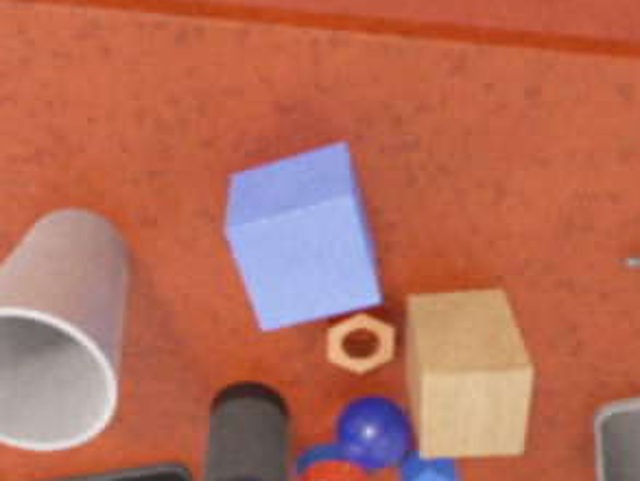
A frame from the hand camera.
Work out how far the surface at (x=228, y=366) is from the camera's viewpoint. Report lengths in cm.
around 43.7 centimetres
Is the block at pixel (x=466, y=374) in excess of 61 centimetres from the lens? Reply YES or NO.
NO
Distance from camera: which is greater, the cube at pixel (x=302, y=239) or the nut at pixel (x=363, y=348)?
the nut
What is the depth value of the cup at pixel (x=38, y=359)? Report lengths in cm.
around 36.5 centimetres
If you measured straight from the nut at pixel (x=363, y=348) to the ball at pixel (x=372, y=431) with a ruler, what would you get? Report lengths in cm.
around 4.3 centimetres
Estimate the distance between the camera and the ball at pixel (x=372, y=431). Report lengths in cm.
around 41.8 centimetres
